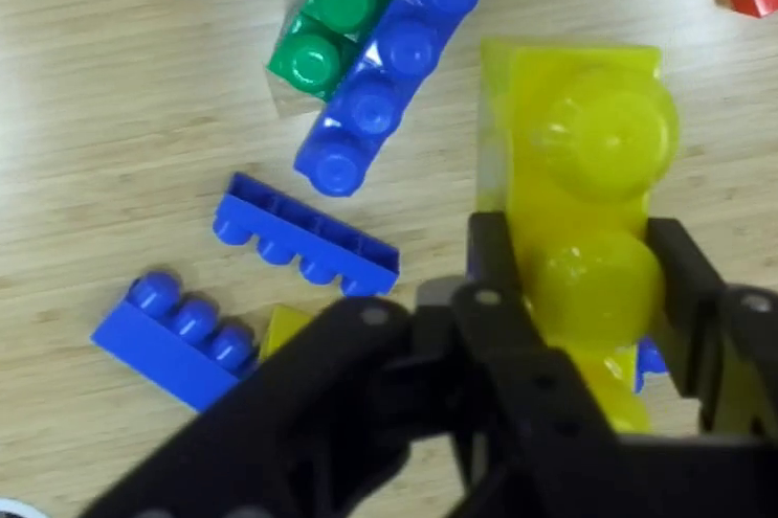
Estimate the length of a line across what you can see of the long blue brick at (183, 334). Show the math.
Real span ≈ 6.5 cm
Edges: (150, 381), (206, 302)
Span in pixels = √((206 − 150)² + (381 − 302)²) = 97 px
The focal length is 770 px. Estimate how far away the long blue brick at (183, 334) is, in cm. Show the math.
Depth = focal length × real span / span in pixels = 770 × 6.5 / 97 = 51.6 cm
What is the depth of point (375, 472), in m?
0.117
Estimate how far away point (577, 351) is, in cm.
15.5
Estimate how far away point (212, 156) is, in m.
0.506
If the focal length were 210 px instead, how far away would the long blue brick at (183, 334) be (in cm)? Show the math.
Depth = focal length × real span / span in pixels = 210 × 6.5 / 97 = 14.1 cm
